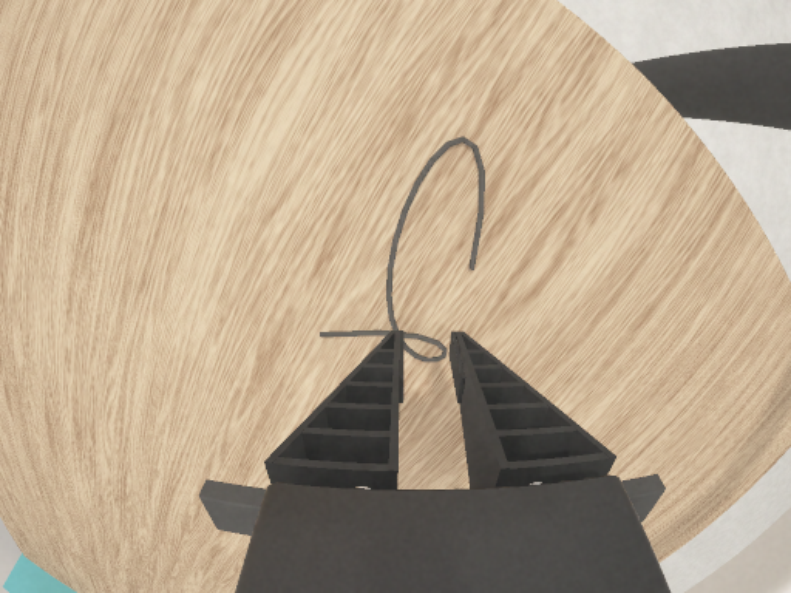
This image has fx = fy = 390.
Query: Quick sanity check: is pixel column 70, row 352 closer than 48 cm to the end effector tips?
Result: Yes
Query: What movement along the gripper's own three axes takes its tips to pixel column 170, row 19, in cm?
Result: 14.0 cm to the left / 15.6 cm up / 7.6 cm forward
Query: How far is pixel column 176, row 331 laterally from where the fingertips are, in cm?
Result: 16.3 cm to the left
